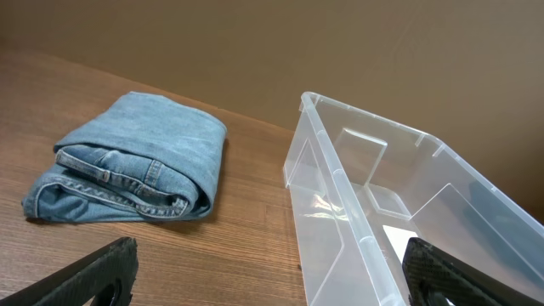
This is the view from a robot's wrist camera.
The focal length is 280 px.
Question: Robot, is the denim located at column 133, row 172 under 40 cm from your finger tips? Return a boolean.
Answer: True

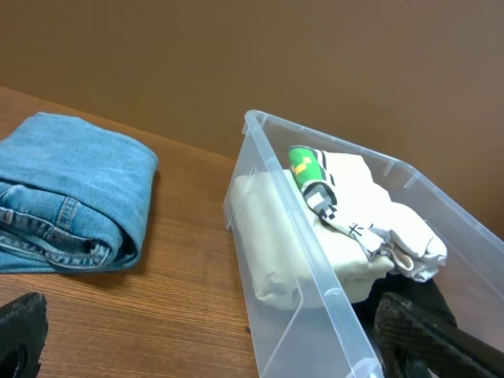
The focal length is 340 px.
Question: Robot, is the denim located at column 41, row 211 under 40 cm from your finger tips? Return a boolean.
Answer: True

